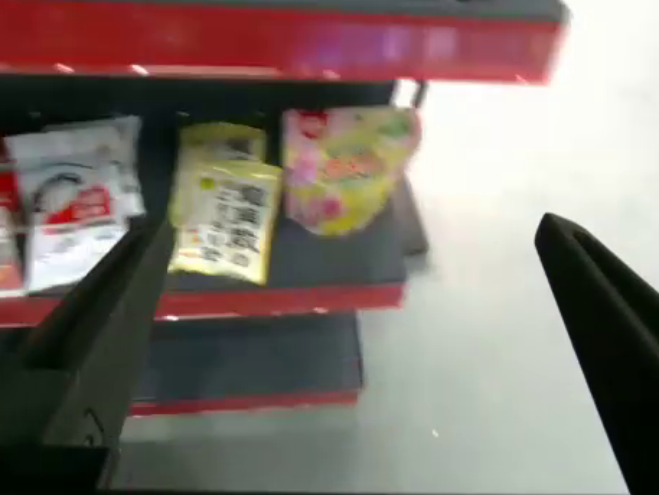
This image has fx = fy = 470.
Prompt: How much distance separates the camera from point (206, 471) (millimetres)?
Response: Maybe 1009 millimetres.

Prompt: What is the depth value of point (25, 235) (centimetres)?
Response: Point (25, 235) sits about 62.1 centimetres away.

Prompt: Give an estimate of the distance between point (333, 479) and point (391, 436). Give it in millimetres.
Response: approx 162 millimetres

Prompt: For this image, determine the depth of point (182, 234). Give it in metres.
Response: It's roughly 0.646 metres from the lens.

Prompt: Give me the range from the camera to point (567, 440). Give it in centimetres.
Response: That's 115.4 centimetres.

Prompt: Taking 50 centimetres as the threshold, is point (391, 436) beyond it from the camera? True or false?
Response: True.

